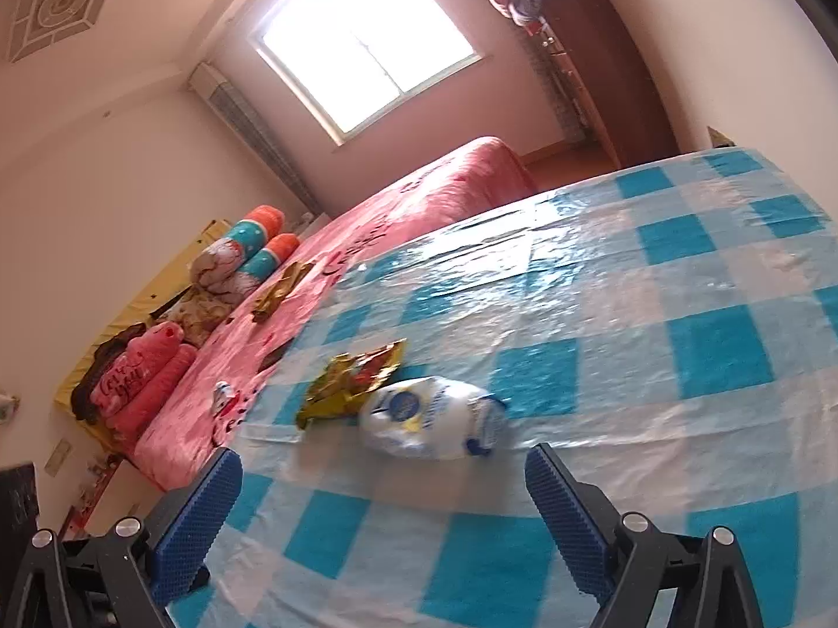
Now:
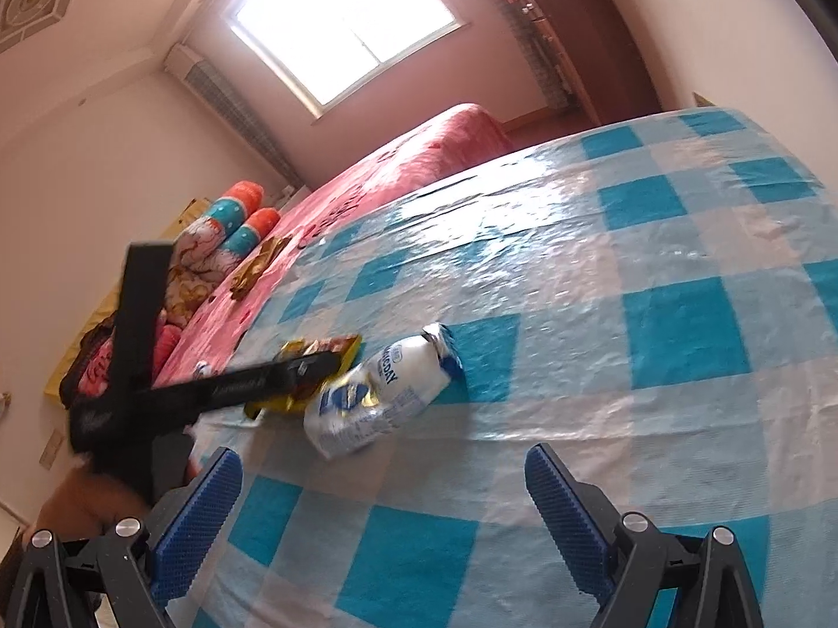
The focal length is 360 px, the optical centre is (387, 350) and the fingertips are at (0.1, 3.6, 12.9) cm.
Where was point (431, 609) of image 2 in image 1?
[519, 601]
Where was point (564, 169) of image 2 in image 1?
[603, 207]
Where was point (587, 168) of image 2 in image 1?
[624, 207]
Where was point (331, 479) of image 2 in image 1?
[403, 491]
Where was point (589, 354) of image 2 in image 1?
[643, 372]
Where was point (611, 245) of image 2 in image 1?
[653, 278]
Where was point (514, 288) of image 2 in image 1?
[570, 315]
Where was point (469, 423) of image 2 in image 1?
[541, 433]
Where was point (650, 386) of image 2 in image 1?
[695, 396]
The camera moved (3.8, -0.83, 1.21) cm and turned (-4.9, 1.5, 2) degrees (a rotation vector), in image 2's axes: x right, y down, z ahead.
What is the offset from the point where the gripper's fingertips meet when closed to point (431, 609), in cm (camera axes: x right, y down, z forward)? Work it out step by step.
Same point in image 1: (519, 601)
Lens distortion: too large to triangulate
Depth ≈ 11.2 cm
Right of the camera ≈ 1.7 cm
Down from the camera ≈ 10.0 cm
From the fingertips = (right, down, depth) - fingertips = (1.7, 10.0, 11.2) - (0.1, 3.6, 12.9) = (1.6, 6.4, -1.7) cm
Would the fingertips close on that exact spot? no
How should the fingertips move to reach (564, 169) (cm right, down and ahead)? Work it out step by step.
Same point in image 1: (603, 207)
Lens distortion: too large to triangulate
Depth ≈ 24.9 cm
Right of the camera ≈ 14.9 cm
Down from the camera ≈ -15.3 cm
From the fingertips = (right, down, depth) - fingertips = (14.9, -15.3, 24.9) - (0.1, 3.6, 12.9) = (14.8, -18.9, 12.0) cm
Would the fingertips close on that exact spot? no
